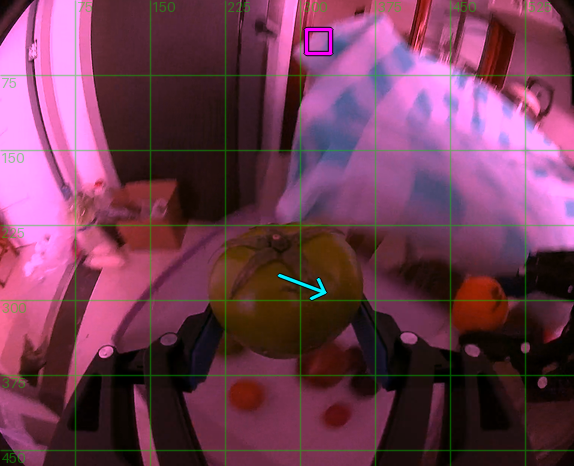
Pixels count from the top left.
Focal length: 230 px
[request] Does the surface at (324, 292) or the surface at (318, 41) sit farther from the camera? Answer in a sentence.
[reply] As for the surface at (324, 292) and the surface at (318, 41), the farther away is the surface at (318, 41).
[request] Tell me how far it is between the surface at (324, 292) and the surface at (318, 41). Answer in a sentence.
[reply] Going straight from the surface at (324, 292) to the surface at (318, 41) covers 47.9cm.
